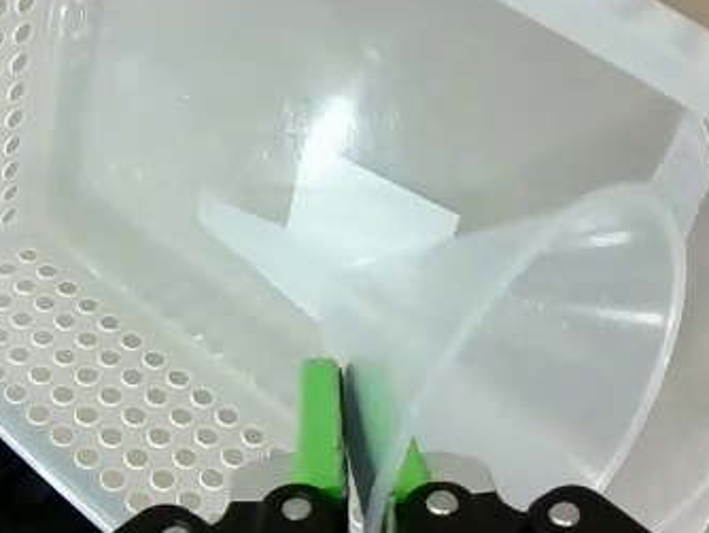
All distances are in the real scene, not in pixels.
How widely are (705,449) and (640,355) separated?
0.045 metres

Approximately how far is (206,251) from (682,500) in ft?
0.573

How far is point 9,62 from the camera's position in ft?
0.797

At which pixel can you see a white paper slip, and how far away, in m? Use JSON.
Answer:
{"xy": [357, 211], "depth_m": 0.221}

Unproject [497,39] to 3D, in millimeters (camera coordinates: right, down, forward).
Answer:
(35, -54, 176)

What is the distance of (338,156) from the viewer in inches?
8.50

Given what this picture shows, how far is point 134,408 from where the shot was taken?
0.880ft

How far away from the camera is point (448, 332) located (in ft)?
0.418

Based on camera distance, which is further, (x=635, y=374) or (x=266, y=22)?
(x=266, y=22)

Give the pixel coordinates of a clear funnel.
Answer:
(569,328)

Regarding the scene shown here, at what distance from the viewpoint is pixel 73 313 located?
0.289 metres

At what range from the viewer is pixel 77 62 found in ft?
0.831

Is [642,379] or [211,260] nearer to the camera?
[642,379]

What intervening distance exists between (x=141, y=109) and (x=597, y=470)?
18.0 cm

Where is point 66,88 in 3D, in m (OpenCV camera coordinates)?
(-0.105, -0.064, 0.263)

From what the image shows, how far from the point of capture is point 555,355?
0.608 ft

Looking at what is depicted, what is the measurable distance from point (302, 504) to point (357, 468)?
0.021 metres

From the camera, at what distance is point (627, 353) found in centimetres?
18.0

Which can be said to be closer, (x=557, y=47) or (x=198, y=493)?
(x=557, y=47)
